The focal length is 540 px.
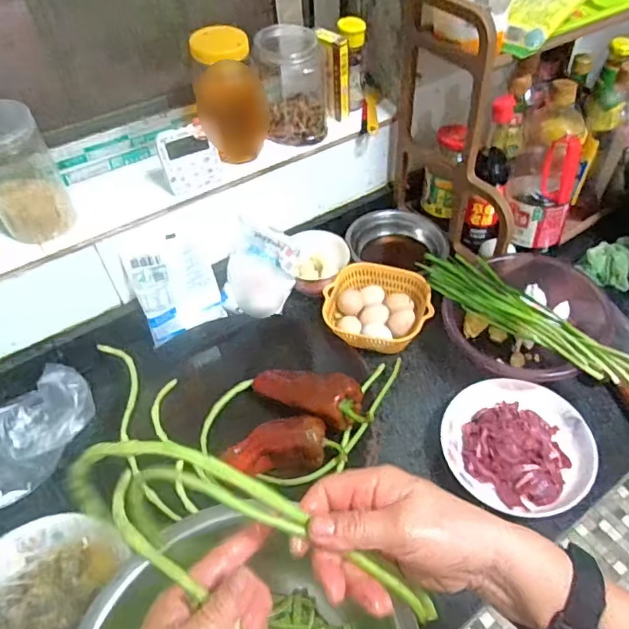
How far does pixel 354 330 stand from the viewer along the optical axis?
2.508 ft

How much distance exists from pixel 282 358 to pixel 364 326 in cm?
15.9

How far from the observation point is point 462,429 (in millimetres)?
671

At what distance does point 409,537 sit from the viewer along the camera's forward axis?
30.7cm

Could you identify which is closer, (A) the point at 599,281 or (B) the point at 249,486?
(B) the point at 249,486

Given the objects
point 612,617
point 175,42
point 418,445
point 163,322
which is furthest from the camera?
point 175,42

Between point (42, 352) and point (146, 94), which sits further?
point (146, 94)

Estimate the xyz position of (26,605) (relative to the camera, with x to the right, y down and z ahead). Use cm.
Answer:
(-27.6, 28.1, 52.8)

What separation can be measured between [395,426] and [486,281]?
0.801 ft

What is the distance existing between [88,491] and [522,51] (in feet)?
2.279

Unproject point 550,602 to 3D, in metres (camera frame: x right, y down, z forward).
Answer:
(0.145, 0.177, 0.312)

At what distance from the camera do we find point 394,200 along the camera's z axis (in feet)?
3.085

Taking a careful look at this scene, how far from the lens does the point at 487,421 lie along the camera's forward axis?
0.656m

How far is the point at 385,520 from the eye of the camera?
0.313 metres

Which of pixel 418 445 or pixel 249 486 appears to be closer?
pixel 249 486

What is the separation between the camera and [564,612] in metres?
0.312

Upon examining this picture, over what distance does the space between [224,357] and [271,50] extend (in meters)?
0.456

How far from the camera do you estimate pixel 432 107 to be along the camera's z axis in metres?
0.905

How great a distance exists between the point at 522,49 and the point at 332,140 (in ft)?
0.933

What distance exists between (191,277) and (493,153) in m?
0.483

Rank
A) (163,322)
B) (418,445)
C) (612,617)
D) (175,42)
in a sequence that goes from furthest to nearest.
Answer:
(175,42) → (163,322) → (418,445) → (612,617)

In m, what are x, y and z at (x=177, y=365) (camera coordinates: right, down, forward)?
(-0.202, 0.078, 0.815)

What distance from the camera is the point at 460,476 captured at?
617mm
